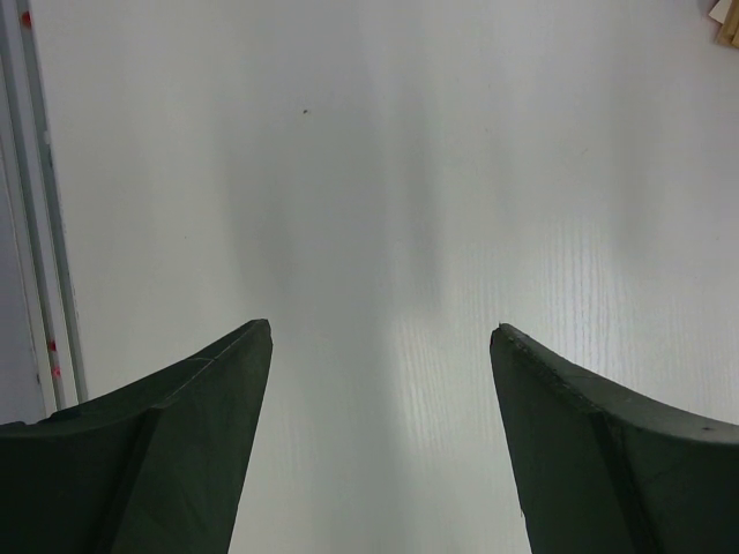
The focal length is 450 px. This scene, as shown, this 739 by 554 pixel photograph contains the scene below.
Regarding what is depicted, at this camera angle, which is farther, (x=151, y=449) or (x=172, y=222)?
(x=172, y=222)

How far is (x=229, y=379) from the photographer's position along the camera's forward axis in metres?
0.111

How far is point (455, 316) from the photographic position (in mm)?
318

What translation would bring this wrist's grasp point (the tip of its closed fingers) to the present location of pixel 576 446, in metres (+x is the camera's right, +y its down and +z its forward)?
(0.037, 0.012, -0.066)

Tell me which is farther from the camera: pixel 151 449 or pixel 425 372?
pixel 425 372

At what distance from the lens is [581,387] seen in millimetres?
91

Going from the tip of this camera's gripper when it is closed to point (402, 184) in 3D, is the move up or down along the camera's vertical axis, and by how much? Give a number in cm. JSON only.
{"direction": "up", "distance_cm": 8.4}

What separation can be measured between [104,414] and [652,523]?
8.6cm

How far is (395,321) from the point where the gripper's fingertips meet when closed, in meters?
0.170

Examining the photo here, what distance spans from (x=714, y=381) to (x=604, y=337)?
88 mm

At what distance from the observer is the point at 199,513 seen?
0.308 feet

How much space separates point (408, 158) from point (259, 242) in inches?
4.66

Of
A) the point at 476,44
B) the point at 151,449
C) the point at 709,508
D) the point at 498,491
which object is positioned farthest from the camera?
the point at 498,491

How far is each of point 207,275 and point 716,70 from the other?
37.9cm

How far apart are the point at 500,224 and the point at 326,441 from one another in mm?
198

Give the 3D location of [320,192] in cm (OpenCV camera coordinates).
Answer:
(-3.8, -5.9, 31.2)

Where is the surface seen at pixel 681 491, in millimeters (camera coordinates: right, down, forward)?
(38, 26, 55)

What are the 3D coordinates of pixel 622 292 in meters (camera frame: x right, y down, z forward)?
(0.175, 0.011, 0.317)

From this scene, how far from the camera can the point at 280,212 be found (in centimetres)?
31.2

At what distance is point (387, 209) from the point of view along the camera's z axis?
1.025 feet

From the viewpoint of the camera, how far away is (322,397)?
32.2cm

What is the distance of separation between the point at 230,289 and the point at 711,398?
1.163ft

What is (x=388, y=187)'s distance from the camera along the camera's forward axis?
311mm

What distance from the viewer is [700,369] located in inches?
12.64

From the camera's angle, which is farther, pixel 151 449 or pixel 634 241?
pixel 634 241

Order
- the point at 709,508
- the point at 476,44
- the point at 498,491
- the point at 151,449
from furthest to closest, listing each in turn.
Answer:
the point at 498,491 > the point at 476,44 > the point at 151,449 > the point at 709,508

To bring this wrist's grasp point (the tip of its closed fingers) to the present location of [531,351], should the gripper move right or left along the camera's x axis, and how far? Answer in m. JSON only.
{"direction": "right", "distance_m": 0.039}
